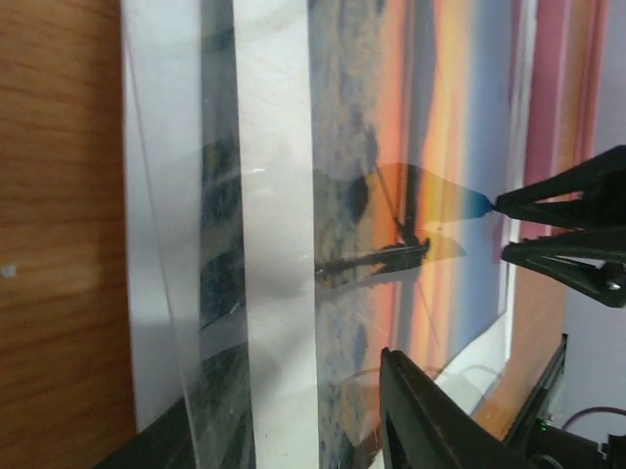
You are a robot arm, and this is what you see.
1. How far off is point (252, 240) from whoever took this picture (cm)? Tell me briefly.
Somewhere near 10.1 centimeters.
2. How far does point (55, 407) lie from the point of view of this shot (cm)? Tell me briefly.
Roughly 7.3 centimeters from the viewpoint.
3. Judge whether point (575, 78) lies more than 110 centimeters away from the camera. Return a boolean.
False
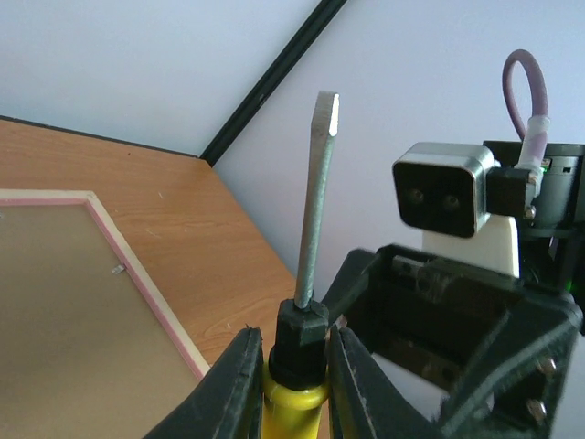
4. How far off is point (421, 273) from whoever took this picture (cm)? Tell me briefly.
Somewhere near 19.3 centimeters.
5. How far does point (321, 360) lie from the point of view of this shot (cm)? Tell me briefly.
Roughly 8.3 centimeters from the viewpoint.
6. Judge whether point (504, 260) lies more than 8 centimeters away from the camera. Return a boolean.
True
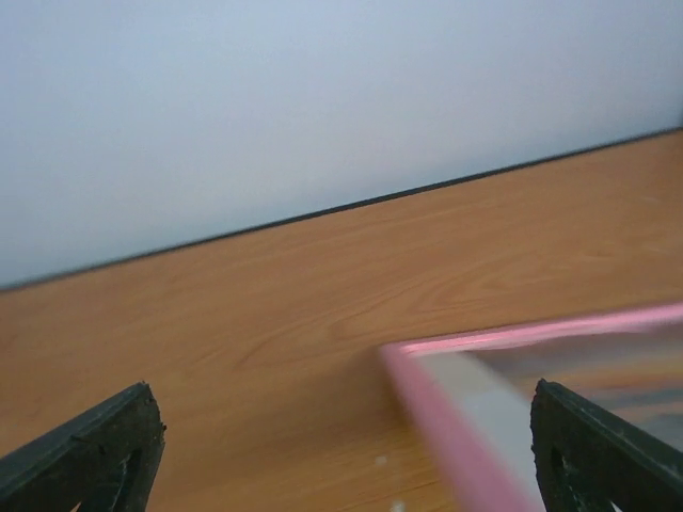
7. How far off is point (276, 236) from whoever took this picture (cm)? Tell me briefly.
Somewhere near 58.0 centimeters.
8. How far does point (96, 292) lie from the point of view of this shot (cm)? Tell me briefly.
Roughly 53.2 centimeters from the viewpoint.
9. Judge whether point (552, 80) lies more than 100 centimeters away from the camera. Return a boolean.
False
